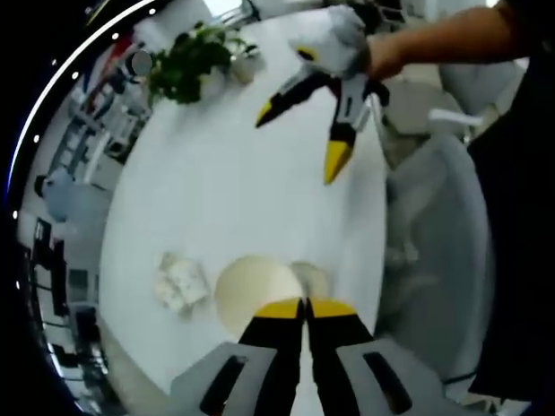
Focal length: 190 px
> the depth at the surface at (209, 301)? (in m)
0.355
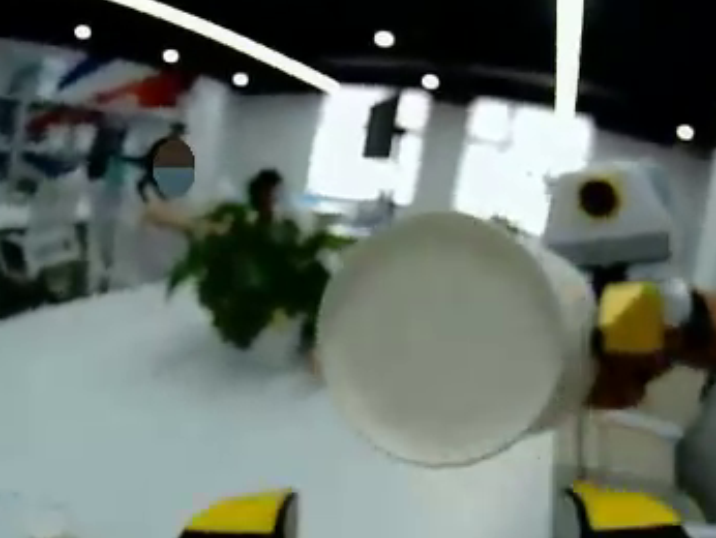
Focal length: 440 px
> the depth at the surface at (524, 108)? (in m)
5.064
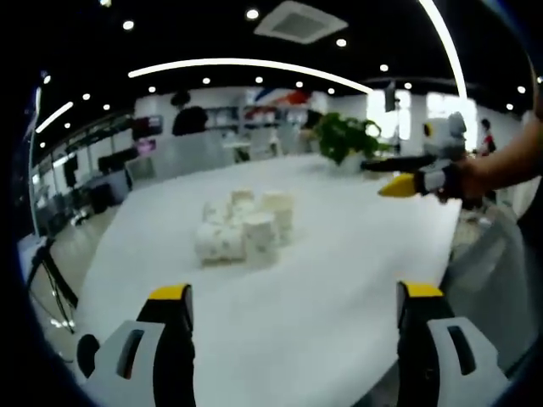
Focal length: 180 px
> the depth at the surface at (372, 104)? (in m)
4.659
